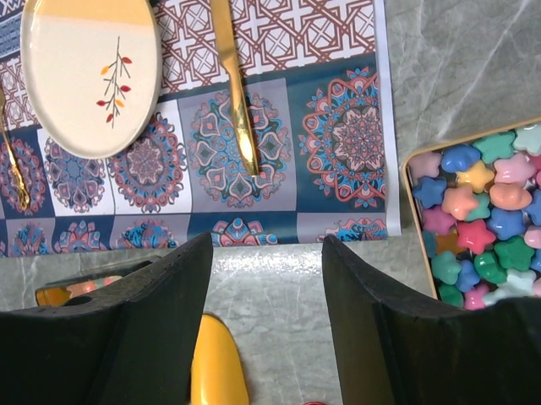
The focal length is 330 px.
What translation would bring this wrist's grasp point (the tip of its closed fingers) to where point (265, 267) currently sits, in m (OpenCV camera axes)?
(-0.006, 0.046, 0.174)

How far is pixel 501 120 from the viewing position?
0.226 m

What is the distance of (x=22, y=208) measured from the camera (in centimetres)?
46.4

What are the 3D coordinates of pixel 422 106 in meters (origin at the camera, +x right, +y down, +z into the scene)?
(0.107, -0.070, 0.244)

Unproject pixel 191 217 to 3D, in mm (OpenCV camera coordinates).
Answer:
(-86, 17, 337)

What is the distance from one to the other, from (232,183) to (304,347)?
0.571 feet

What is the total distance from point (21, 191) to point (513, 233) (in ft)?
1.857

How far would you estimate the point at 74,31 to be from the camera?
1.167 feet

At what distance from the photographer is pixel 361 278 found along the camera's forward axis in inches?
3.60

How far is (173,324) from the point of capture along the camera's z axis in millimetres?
97

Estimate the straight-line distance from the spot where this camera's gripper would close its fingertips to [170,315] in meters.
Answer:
0.062

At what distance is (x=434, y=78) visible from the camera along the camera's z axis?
237 millimetres

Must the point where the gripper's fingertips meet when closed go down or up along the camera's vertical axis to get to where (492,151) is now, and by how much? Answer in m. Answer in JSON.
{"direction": "up", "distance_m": 0.051}

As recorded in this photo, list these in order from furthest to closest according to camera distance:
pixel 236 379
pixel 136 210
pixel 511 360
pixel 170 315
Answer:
pixel 136 210 > pixel 236 379 > pixel 170 315 > pixel 511 360

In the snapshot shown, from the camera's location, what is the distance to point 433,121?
9.56 inches

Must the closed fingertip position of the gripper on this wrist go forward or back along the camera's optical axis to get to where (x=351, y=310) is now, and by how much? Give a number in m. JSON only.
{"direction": "back", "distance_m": 0.062}

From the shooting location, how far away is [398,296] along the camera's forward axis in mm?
79

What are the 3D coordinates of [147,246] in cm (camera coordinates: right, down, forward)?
(-13.9, 4.9, 35.7)

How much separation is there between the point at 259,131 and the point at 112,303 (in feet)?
0.793

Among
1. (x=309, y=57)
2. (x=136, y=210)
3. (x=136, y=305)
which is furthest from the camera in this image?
(x=136, y=210)

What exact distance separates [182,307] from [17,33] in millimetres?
475

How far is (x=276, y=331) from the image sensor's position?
1.090 ft

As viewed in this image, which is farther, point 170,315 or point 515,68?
point 515,68

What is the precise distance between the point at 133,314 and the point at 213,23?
0.290 meters

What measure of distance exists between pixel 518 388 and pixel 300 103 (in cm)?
26.6

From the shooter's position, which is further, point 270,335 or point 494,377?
point 270,335
